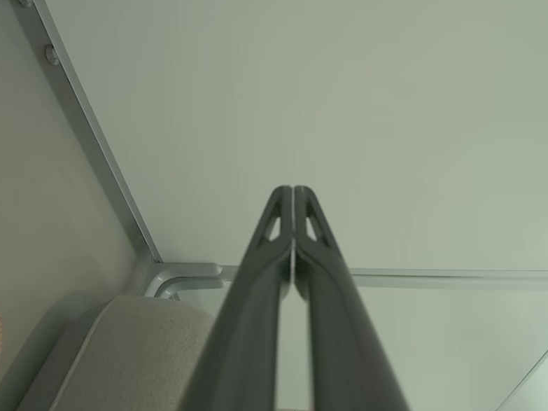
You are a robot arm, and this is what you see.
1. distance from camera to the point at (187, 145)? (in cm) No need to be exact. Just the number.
65
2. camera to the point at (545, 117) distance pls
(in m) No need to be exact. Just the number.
0.53
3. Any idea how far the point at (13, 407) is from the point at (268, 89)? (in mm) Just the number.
675
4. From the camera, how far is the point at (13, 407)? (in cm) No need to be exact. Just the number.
57
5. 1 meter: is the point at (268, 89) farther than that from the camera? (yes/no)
No
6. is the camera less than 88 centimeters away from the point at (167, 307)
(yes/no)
Yes
